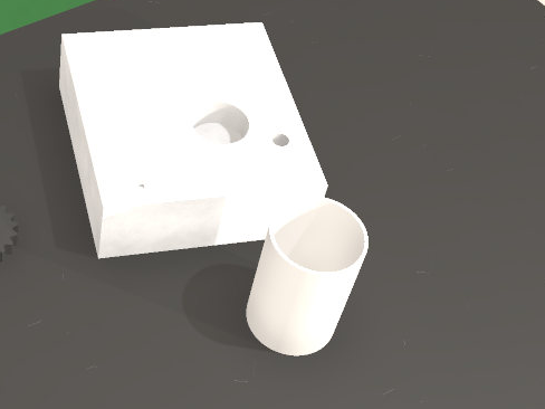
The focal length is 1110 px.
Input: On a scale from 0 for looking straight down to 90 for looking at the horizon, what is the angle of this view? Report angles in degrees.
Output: 42
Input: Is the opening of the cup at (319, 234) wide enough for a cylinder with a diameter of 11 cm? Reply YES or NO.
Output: NO
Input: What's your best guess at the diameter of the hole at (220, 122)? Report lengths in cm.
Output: 5
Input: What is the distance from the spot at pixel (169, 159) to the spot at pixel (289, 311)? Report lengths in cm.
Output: 16
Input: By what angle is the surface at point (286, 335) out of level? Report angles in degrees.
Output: 90
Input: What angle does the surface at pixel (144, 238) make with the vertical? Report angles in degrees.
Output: 0
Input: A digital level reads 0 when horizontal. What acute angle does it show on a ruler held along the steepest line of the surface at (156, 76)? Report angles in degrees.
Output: 0
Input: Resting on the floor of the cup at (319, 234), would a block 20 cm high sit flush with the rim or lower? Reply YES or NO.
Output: NO
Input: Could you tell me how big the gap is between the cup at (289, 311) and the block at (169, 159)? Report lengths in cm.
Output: 4
